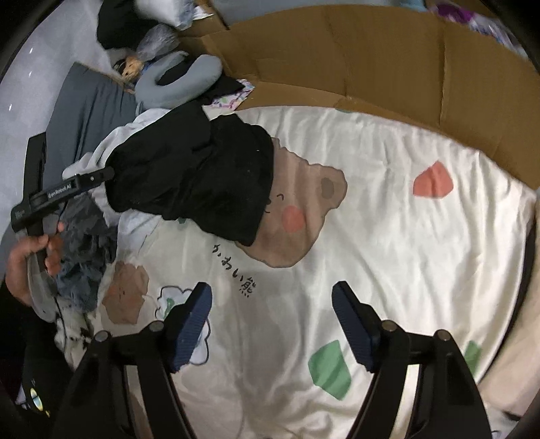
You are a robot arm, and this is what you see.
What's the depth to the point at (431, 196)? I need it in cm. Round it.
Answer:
About 21 cm
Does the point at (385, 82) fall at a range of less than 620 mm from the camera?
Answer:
Yes
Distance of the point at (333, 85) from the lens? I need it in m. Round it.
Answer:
About 0.37 m
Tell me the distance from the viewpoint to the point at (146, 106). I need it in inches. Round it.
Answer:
About 17 in
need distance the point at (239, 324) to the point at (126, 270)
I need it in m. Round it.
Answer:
About 0.36 m
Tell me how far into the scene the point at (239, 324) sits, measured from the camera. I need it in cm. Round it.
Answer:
About 26 cm
